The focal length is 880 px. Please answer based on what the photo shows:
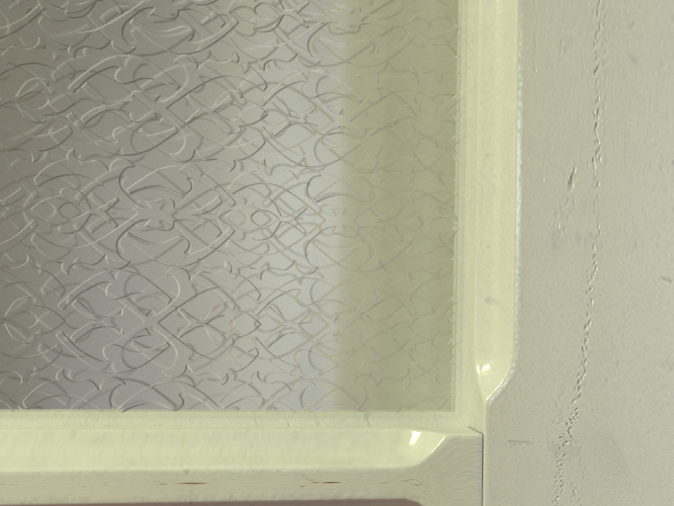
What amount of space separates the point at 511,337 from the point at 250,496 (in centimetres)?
10

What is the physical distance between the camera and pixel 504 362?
0.30 m

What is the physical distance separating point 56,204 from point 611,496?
21cm

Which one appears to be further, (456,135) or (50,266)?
(456,135)

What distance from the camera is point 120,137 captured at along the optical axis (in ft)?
0.96

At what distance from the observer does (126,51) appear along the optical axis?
292mm

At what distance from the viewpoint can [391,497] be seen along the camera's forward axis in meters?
0.29

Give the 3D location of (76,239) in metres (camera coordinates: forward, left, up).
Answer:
(0.29, 0.09, 0.00)

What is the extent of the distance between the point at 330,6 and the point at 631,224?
13 centimetres

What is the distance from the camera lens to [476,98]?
0.31 meters

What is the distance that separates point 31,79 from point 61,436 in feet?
0.38

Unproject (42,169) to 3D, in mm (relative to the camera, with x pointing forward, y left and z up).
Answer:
(285, 98, 28)

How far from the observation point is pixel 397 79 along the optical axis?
31cm

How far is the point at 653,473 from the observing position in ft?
1.03

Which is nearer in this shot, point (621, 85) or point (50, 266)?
point (50, 266)

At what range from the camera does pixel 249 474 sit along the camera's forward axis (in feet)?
0.93

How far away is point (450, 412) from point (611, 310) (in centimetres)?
7

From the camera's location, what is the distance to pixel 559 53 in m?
0.31

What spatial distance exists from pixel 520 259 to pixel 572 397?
0.05 metres

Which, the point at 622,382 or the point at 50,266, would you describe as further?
the point at 622,382

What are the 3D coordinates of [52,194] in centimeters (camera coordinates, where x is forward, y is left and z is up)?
(29, 9, 2)
